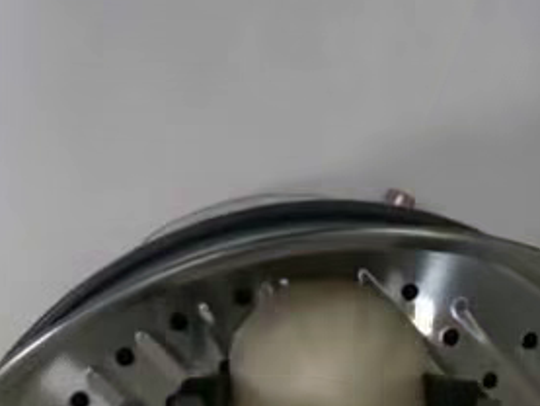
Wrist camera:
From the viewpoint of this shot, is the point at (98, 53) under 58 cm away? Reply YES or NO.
YES.
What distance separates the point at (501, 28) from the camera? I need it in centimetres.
Approximately 38.5 cm.
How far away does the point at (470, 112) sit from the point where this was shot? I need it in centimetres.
Approximately 38.5 cm.
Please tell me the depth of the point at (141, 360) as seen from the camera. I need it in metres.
Approximately 0.242 m.
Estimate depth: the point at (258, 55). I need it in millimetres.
Approximately 371 mm.
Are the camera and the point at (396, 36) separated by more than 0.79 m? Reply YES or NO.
NO.
